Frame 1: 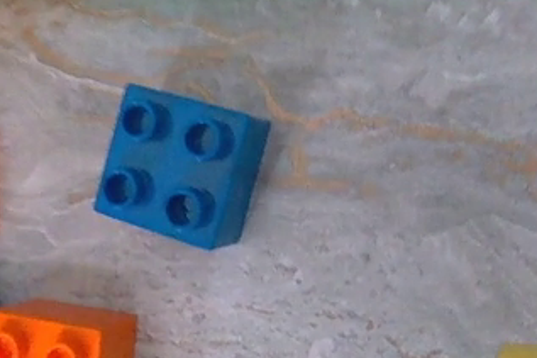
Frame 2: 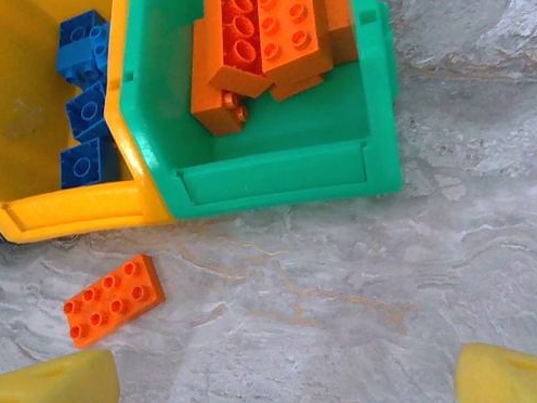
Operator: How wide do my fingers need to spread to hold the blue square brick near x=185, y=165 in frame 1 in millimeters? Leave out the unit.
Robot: 35
